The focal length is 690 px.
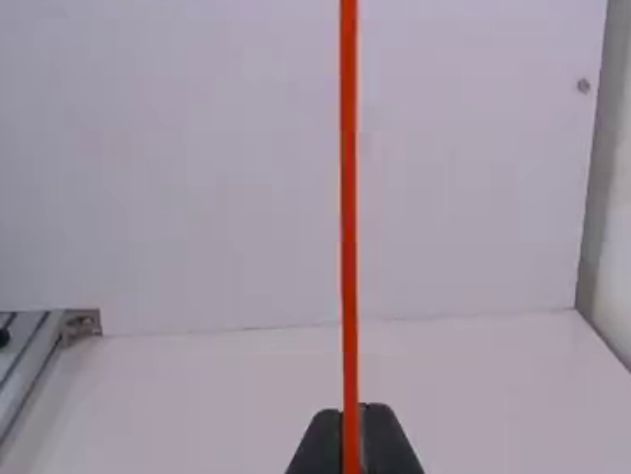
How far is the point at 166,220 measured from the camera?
0.826 m

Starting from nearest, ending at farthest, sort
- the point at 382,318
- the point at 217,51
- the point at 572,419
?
the point at 572,419 < the point at 217,51 < the point at 382,318

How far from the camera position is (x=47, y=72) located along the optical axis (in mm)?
754

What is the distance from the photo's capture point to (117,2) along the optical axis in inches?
28.68

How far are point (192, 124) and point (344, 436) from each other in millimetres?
733

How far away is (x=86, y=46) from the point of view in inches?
29.34

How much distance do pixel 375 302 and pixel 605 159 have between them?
0.346 m

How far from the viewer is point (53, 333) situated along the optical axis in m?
0.820

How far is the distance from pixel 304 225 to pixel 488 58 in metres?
0.297

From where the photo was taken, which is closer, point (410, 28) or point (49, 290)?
point (410, 28)

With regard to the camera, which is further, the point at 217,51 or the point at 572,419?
the point at 217,51

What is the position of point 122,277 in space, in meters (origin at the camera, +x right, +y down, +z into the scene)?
(-0.234, 0.049, 0.852)

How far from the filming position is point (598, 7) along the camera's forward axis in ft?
2.512

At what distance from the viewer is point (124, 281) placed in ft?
2.803

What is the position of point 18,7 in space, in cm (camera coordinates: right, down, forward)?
(-31.5, -24.3, 72.5)

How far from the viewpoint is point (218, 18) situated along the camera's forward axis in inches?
29.19

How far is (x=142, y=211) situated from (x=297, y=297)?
0.217m

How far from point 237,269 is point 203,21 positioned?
29.8 centimetres

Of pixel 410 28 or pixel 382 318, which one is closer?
pixel 410 28

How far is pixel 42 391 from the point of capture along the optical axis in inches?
30.21

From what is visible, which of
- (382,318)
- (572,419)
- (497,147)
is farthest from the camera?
(382,318)

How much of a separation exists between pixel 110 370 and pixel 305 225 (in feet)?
0.917

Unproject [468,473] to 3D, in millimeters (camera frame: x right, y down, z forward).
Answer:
(141, 217, 635)
